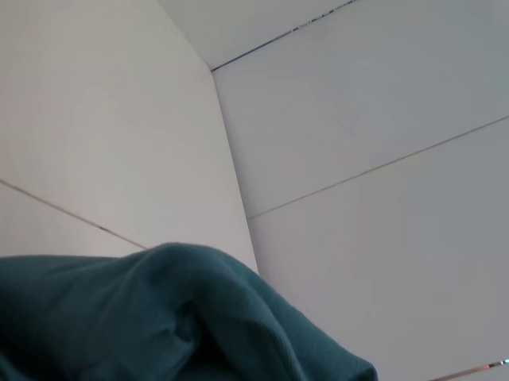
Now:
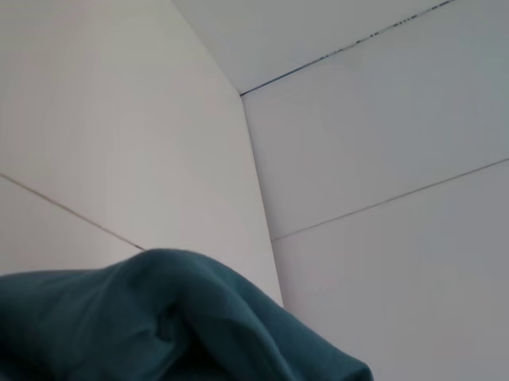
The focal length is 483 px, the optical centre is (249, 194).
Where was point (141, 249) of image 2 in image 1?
[105, 233]
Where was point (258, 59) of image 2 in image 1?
[228, 32]
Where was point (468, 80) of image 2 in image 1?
[439, 50]
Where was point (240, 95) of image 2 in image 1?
[211, 71]
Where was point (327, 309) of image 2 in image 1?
[303, 285]
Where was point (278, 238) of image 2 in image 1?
[254, 216]
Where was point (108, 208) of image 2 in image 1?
[68, 191]
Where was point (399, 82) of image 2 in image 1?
[371, 53]
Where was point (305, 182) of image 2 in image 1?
[279, 159]
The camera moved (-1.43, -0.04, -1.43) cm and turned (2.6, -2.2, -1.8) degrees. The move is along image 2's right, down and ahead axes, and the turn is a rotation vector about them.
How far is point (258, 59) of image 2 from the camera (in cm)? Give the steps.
In image 1: (228, 32)
Lens distortion: small
Without the rotation = (228, 32) rotated by (-2.6, 2.2, 1.8) degrees = (251, 56)
Shift in x = 251 - 258 = -7 px, too small to triangulate
Depth by eye ≈ 108.9 cm
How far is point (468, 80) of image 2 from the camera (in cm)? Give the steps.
In image 1: (439, 50)
Lens distortion: small
Without the rotation = (439, 50) rotated by (-2.6, 2.2, 1.8) degrees = (462, 78)
Shift in x = 462 - 468 = -6 px, too small to triangulate
Depth by eye ≈ 93.7 cm
